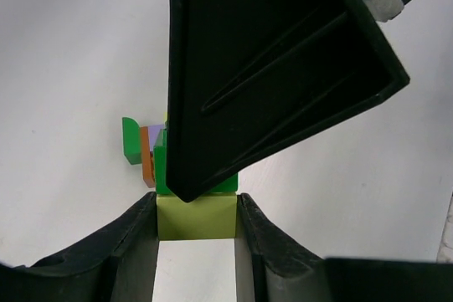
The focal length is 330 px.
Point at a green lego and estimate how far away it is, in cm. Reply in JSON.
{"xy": [131, 127], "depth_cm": 36.8}
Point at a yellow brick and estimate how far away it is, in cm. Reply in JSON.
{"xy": [207, 217], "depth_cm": 12.6}
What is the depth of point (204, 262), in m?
0.34
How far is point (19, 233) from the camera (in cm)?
35.8
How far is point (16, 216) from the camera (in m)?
0.36
